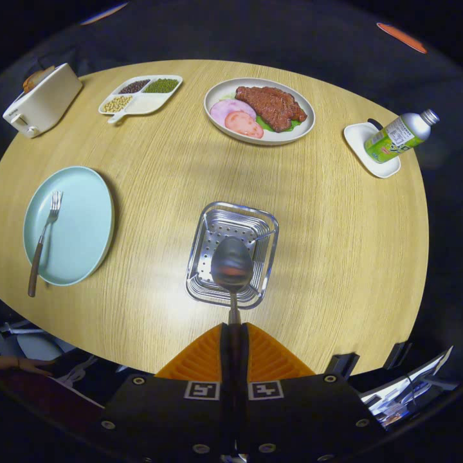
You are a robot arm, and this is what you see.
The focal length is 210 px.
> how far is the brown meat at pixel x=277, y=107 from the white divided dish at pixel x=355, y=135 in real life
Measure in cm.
They're about 17.3 centimeters apart.
